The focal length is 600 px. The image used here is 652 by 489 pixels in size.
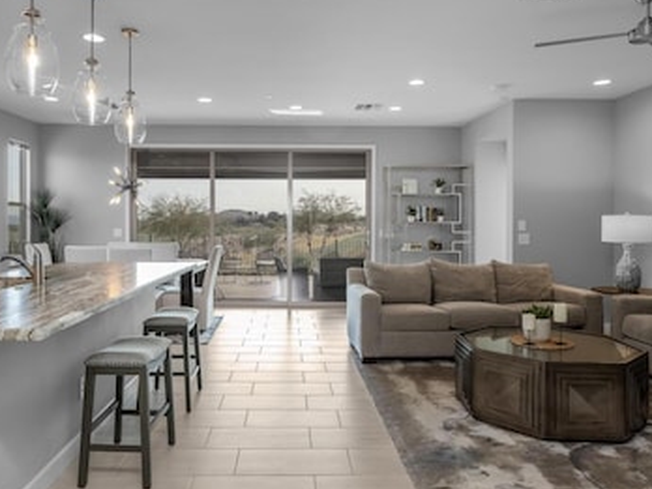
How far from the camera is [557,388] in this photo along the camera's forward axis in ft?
11.4

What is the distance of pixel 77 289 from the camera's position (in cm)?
292

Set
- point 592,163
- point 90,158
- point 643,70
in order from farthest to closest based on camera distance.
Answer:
point 90,158 > point 592,163 > point 643,70

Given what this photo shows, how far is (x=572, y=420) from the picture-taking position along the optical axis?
11.3 feet

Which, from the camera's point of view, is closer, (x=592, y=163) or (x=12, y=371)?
(x=12, y=371)

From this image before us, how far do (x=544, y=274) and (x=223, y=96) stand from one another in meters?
3.89

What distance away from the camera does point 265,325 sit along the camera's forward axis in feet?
23.7

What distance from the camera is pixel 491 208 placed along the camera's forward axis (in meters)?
8.15

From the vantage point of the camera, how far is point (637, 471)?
307 cm

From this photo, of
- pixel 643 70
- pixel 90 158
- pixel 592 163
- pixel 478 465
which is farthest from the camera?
pixel 90 158

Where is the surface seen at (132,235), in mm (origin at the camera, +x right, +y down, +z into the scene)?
(-2836, -139, 8567)

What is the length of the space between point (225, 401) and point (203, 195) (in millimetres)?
5059

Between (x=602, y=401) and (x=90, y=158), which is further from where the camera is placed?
(x=90, y=158)

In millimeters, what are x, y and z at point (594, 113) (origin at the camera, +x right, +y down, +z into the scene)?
(3096, -1518, 6992)

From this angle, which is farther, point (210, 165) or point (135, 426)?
point (210, 165)

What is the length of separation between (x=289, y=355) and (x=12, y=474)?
329 centimetres

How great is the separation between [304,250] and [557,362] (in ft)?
18.5

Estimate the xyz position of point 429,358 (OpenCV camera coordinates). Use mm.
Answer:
(927, 1025, 5405)

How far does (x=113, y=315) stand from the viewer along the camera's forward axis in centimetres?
389

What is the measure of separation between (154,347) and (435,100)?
492cm

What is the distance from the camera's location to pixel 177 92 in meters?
6.40

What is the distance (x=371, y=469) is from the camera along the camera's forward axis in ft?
10.0

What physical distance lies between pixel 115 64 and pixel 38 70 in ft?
9.29
